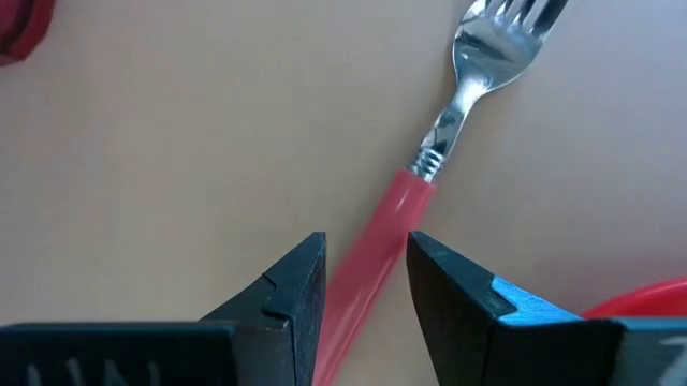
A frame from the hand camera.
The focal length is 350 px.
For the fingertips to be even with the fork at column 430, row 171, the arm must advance 17 mm.
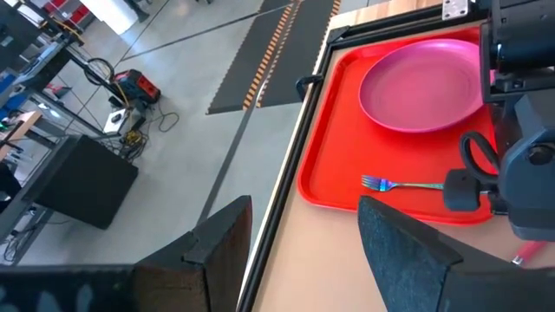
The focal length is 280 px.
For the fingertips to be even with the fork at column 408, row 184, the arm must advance 356 mm.
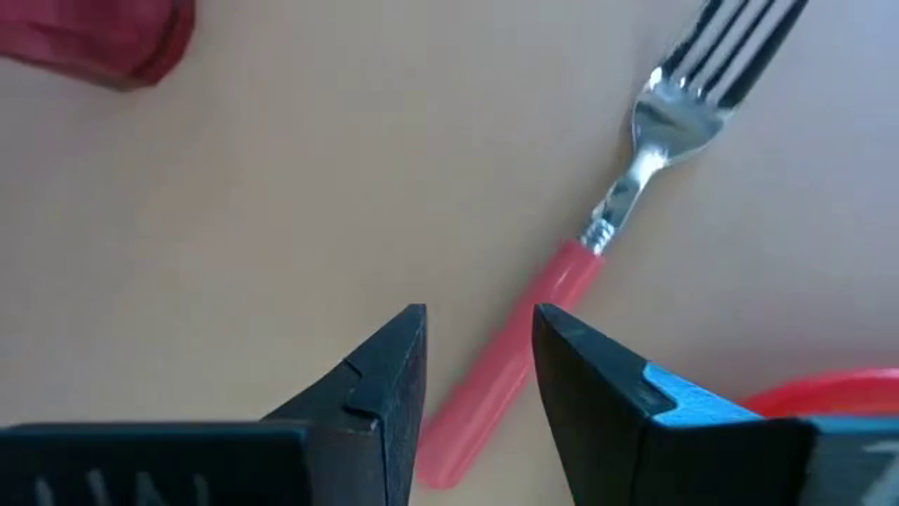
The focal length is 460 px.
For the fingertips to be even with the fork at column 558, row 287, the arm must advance 39 mm.
